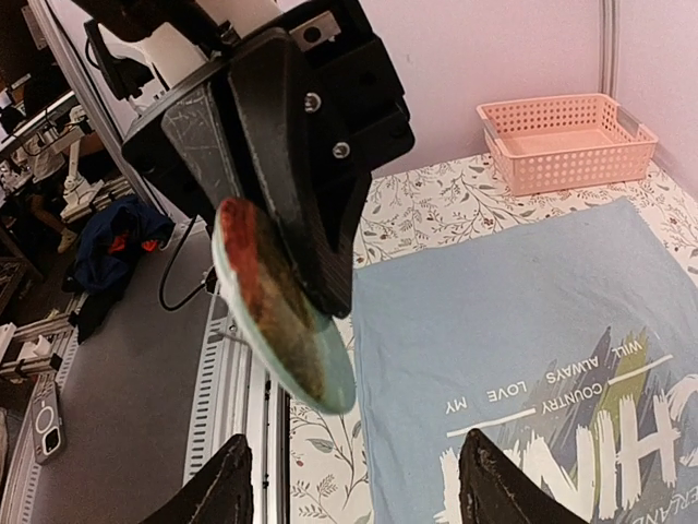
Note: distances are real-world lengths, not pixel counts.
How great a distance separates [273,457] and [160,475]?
6.42 inches

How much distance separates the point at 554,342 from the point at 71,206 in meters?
1.448

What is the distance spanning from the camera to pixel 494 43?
0.576 meters

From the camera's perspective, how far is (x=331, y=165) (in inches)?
4.81

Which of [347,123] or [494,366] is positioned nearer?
[347,123]

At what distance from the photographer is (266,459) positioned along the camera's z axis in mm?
373

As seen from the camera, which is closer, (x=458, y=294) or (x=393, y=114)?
(x=393, y=114)

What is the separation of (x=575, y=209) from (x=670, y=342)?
261mm

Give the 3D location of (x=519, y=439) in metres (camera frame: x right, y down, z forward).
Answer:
(0.168, 0.179, 0.316)

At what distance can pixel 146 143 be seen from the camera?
0.110m

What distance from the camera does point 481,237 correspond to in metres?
0.524

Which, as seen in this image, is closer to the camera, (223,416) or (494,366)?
(494,366)

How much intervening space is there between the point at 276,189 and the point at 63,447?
65.7 centimetres

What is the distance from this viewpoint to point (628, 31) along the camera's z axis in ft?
1.590

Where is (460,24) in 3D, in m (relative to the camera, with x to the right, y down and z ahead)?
(0.195, -0.417, 0.552)

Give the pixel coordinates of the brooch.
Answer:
(286, 317)

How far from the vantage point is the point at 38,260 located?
2859 millimetres

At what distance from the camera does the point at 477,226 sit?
21.35 inches
